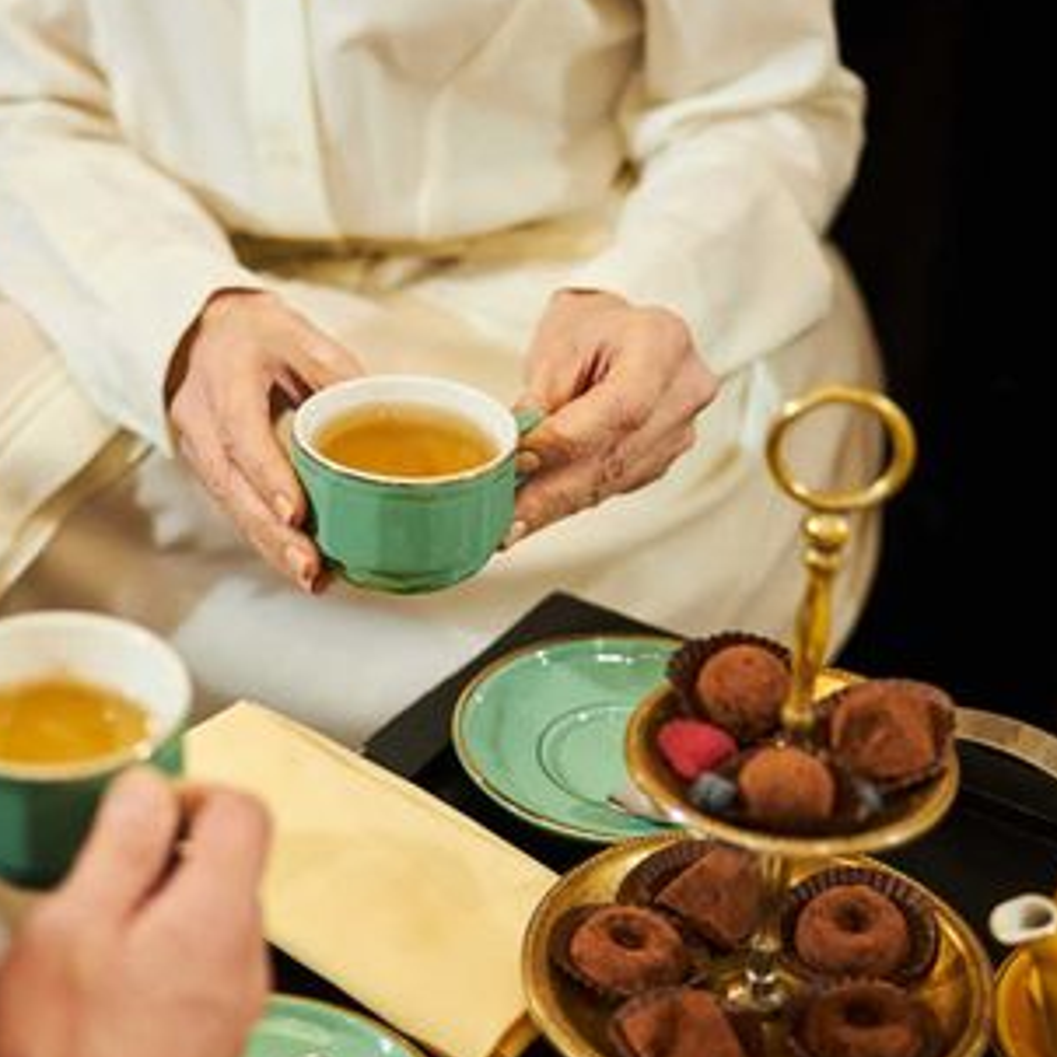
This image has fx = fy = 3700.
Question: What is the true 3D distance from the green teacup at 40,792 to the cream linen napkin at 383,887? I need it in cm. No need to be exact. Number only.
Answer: 30

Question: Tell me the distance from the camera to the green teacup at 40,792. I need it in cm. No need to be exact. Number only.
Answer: 121

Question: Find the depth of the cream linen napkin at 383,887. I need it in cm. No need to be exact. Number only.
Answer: 148

